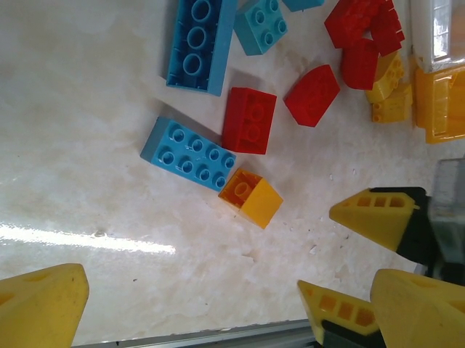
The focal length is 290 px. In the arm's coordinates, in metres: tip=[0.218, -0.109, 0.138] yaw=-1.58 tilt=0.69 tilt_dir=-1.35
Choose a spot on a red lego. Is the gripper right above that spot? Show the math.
Red lego: at (314, 93)
Spot straight below the gripper: (110, 182)
Gap right in the image ≈ 0.175 m
Gap up in the image ≈ 0.055 m
Image right, in the arm's axes = (cos(yaw), sin(yaw)) = (cos(-1.58), sin(-1.58)) = (-0.009, -1.000)
Image up, in the arm's axes = (-sin(yaw), cos(yaw)) = (1.000, -0.009)
Move = gap right × image right + gap up × image up = 0.175 × (-0.009, -1.000) + 0.055 × (1.000, -0.009) = (0.053, -0.175) m
New position = tip + move = (0.218, -0.109) + (0.053, -0.175) = (0.271, -0.284) m
Length of the move = √(0.053² + (-0.175)²) = 0.183 m
Lined up (within 0.02 m)? 0.183 ≥ 0.02, so no
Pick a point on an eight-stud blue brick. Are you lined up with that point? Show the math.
Eight-stud blue brick: at (173, 148)
Spot straight below the gripper: (110, 182)
Gap right in the image ≈ 0.037 m
Gap up in the image ≈ 0.021 m
Image right, in the arm's axes = (cos(yaw), sin(yaw)) = (cos(-1.58), sin(-1.58)) = (-0.009, -1.000)
Image up, in the arm's axes = (-sin(yaw), cos(yaw)) = (1.000, -0.009)
Move = gap right × image right + gap up × image up = 0.037 × (-0.009, -1.000) + 0.021 × (1.000, -0.009) = (0.021, -0.037) m
New position = tip + move = (0.218, -0.109) + (0.021, -0.037) = (0.239, -0.146) m
Length of the move = √(0.021² + (-0.037)²) = 0.043 m
Lined up (within 0.02 m)? 0.043 ≥ 0.02, so no
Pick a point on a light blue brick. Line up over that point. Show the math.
Light blue brick: at (204, 25)
Spot straight below the gripper: (110, 182)
Gap right in the image ≈ 0.060 m
Gap up in the image ≈ 0.098 m
Image right, in the arm's axes = (cos(yaw), sin(yaw)) = (cos(-1.58), sin(-1.58)) = (-0.009, -1.000)
Image up, in the arm's axes = (-sin(yaw), cos(yaw)) = (1.000, -0.009)
Move = gap right × image right + gap up × image up = 0.060 × (-0.009, -1.000) + 0.098 × (1.000, -0.009) = (0.097, -0.061) m
New position = tip + move = (0.218, -0.109) + (0.097, -0.061) = (0.315, -0.170) m
Length of the move = √(0.097² + (-0.061)²) = 0.115 m
Lined up already (within 0.02 m)? 0.115 ≥ 0.02, so no
